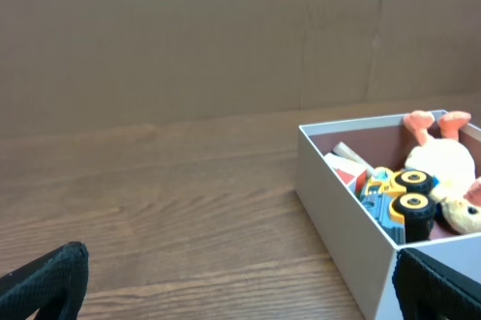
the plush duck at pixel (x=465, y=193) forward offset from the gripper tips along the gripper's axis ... 19.0 cm
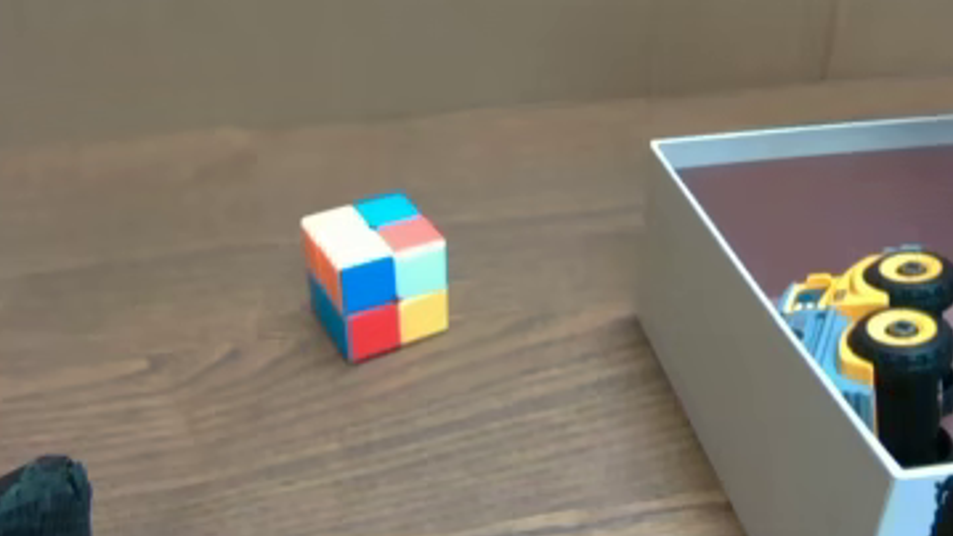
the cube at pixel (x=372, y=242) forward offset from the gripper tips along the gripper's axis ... 25.4 cm
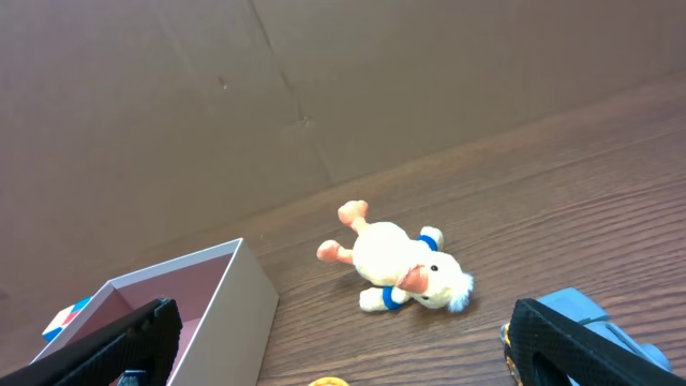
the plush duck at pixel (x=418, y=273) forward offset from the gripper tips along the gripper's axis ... 17.1 cm
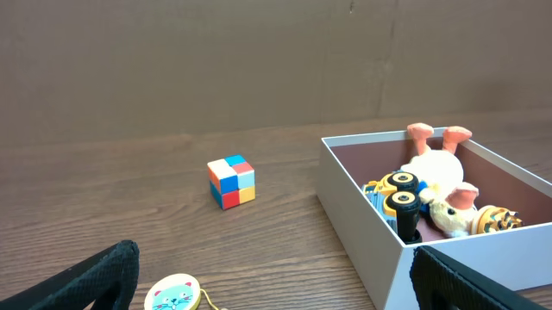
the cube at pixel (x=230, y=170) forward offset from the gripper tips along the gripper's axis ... 25.5 cm
